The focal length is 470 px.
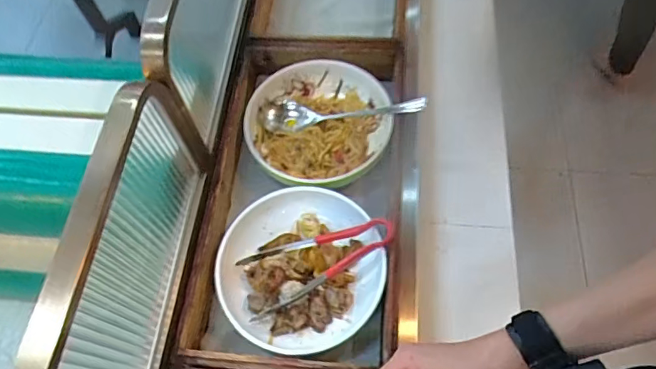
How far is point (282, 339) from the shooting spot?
683 mm

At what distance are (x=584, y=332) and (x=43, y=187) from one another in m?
0.734

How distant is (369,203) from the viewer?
817 mm

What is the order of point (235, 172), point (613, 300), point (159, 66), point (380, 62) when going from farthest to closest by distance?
point (380, 62) > point (235, 172) > point (159, 66) > point (613, 300)

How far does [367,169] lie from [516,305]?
16.06 inches

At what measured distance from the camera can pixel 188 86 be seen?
0.719 m

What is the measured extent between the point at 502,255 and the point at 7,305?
1226 millimetres

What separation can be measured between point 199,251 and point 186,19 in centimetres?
35.6

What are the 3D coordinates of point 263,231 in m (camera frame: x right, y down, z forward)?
(-0.104, 0.075, 0.762)

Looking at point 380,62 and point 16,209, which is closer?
point 16,209

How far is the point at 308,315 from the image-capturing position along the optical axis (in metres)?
0.705

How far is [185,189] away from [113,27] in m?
1.640

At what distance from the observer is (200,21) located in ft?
2.489

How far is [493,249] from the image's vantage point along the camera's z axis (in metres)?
0.903

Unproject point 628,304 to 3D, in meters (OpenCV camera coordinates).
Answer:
(0.268, 0.107, 0.424)

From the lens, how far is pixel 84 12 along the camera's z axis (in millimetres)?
1963

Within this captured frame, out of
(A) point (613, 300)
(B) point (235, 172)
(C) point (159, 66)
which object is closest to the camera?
(A) point (613, 300)

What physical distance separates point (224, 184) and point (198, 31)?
246 mm

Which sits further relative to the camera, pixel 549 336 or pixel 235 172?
pixel 235 172

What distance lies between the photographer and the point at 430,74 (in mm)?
1107

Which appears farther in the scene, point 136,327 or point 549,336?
point 136,327

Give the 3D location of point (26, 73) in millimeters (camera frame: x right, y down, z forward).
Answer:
(-516, -189, 810)

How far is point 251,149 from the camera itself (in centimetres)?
79.9
